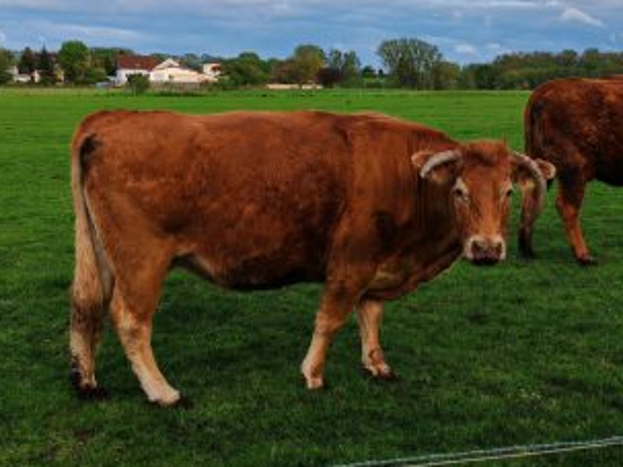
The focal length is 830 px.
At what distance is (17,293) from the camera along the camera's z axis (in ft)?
34.4

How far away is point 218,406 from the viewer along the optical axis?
6659 mm

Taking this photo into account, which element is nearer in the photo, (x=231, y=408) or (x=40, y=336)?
(x=231, y=408)

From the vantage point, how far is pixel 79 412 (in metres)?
6.72

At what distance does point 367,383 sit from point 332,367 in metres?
0.52

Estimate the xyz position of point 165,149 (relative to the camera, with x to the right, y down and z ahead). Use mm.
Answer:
(-1075, -648, 6512)

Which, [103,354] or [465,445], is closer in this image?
[465,445]

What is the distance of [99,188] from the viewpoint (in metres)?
6.49

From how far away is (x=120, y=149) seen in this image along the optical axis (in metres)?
6.46

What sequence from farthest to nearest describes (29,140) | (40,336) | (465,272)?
1. (29,140)
2. (465,272)
3. (40,336)

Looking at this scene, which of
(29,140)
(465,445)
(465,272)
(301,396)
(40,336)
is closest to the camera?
(465,445)

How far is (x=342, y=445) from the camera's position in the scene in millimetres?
5848

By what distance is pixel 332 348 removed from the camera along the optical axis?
7.96 meters

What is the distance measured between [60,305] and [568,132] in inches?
263

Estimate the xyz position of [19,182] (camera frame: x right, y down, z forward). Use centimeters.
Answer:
(-651, -123, 2025)

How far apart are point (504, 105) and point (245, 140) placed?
5418 centimetres

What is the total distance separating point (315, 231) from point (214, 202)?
2.66 ft

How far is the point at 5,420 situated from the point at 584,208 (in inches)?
460

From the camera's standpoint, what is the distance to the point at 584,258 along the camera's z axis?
1086 centimetres

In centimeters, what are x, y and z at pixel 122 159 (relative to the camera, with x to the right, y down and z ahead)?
(-137, -56, 645)

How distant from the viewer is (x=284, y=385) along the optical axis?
703 centimetres

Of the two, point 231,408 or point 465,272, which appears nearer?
point 231,408

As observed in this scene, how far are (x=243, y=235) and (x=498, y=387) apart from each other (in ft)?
7.84
